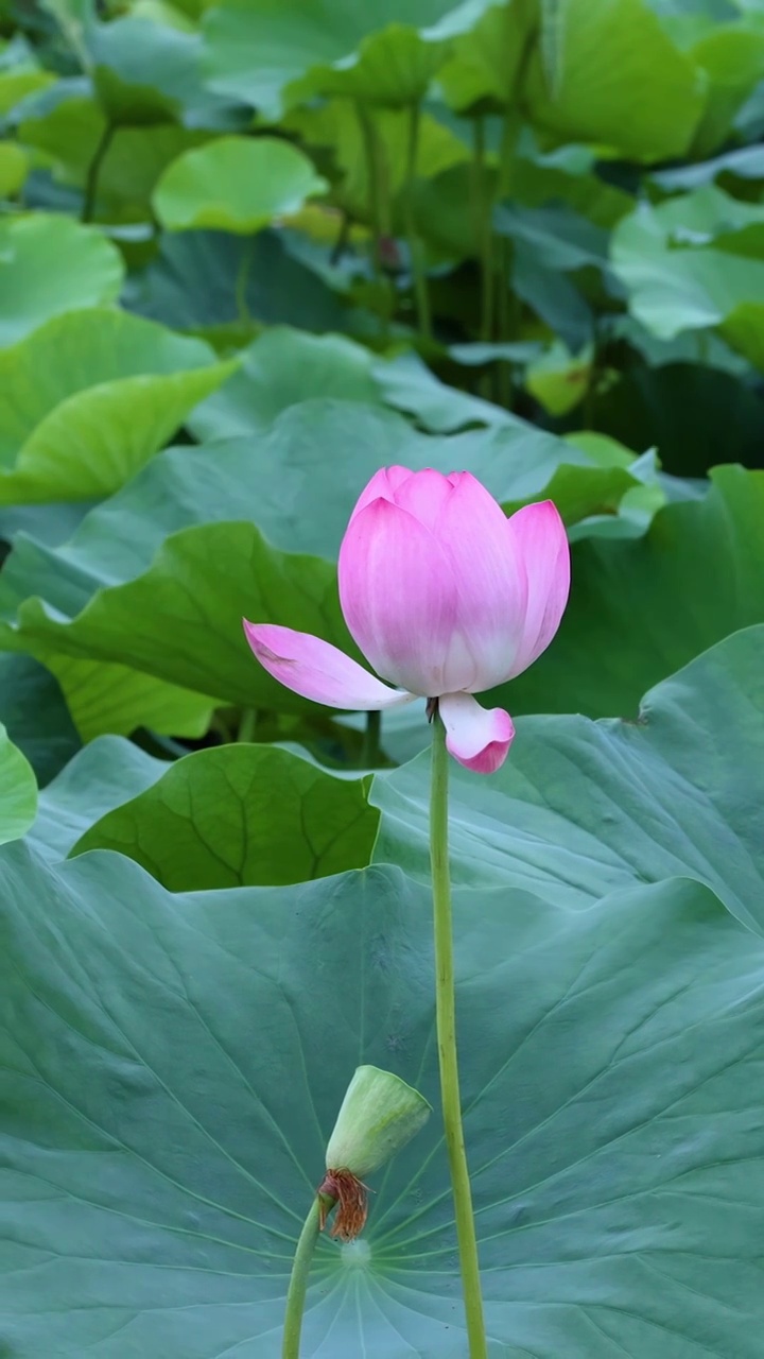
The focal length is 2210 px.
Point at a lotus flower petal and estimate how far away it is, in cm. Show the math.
Location: (318, 669)
Endpoints: (245, 632), (396, 707)
Size in pixels = sqrt((396 - 245)^2 + (707 - 632)^2) = 169 px
True size: about 8.3 cm
Distance = focal length * true size / size in pixels = 2210 * 8.3 / 169 = 108.5 cm
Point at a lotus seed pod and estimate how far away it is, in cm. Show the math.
Location: (366, 1144)
Endpoints: (332, 1234), (393, 1076)
Size in pixels = sqrt((393 - 332)^2 + (1234 - 1076)^2) = 169 px
True size: about 8.1 cm
Distance = focal length * true size / size in pixels = 2210 * 8.1 / 169 = 105.9 cm
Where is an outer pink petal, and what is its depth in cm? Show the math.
Location: (484, 581)
Endpoints: (465, 471), (498, 681)
Size in pixels = sqrt((498 - 465)^2 + (681 - 471)^2) = 213 px
True size: about 10.1 cm
Distance = focal length * true size / size in pixels = 2210 * 10.1 / 213 = 104.8 cm
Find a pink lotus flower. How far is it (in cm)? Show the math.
Location: (433, 606)
Endpoints: (315, 702), (552, 505)
Size in pixels = sqrt((552 - 315)^2 + (702 - 505)^2) = 308 px
True size: about 14.7 cm
Distance = focal length * true size / size in pixels = 2210 * 14.7 / 308 = 105.5 cm
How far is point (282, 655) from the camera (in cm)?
107.9
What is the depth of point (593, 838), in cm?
157.7
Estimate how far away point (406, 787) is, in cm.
157.8
